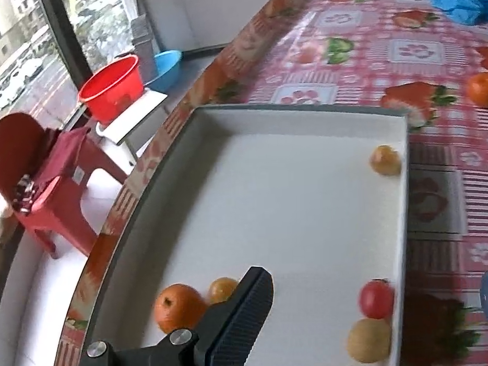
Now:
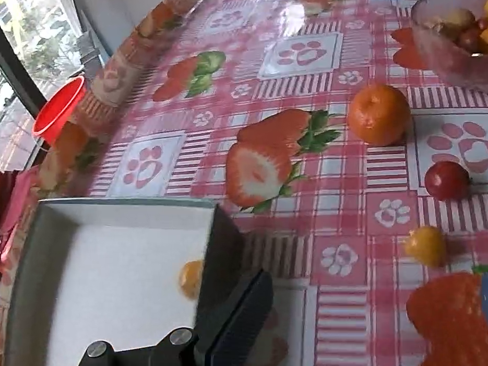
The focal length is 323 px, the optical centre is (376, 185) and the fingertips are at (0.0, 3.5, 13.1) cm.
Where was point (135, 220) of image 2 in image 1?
[317, 127]
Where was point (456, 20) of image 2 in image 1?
out of view
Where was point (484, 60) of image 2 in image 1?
out of view
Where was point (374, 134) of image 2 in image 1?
[485, 99]
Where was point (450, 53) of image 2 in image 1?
out of view
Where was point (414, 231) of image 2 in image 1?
out of view
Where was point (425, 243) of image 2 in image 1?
out of view
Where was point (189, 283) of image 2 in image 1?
[385, 158]
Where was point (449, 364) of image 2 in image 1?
out of view
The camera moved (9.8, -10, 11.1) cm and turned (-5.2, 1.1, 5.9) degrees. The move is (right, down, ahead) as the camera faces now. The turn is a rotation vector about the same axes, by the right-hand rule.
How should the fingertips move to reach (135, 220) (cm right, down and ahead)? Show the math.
Match in image 1: (317, 127)
Lens distortion: too large to triangulate
Estimated depth ≈ 17.7 cm
Right of the camera ≈ -16.6 cm
Down from the camera ≈ 2.4 cm
From the fingertips = (right, down, depth) - fingertips = (-16.6, 2.4, 17.7) - (0.0, 3.5, 13.1) = (-16.6, -1.1, 4.6) cm
Between the fingers? no
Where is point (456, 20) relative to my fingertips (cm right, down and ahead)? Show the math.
Match in image 1: out of view, so can't triangulate
Estimated depth ≈ 25.2 cm
Right of the camera ≈ 7.1 cm
Down from the camera ≈ -14.6 cm
From the fingertips = (right, down, depth) - fingertips = (7.1, -14.6, 25.2) - (0.0, 3.5, 13.1) = (7.1, -18.1, 12.1) cm
Between the fingers? no
